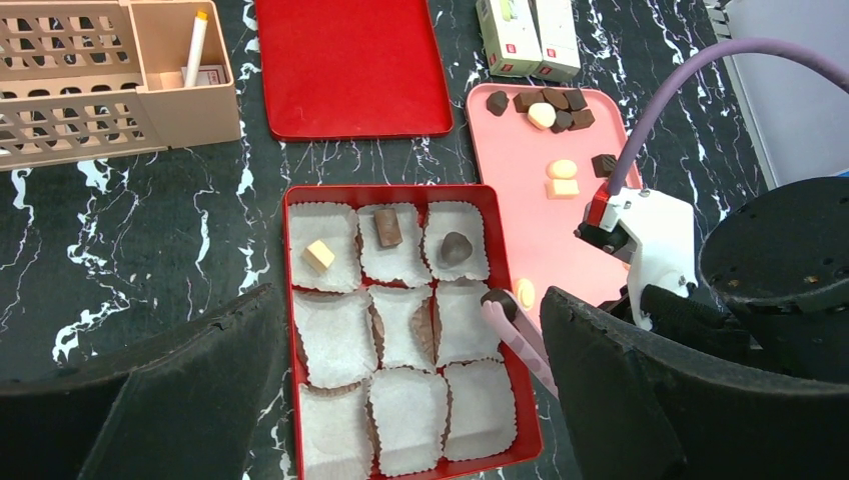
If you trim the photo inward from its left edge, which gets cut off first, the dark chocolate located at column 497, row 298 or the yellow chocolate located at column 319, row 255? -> the yellow chocolate
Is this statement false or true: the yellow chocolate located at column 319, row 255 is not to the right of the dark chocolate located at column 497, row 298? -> true
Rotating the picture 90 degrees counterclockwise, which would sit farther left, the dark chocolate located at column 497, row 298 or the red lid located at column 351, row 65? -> the red lid
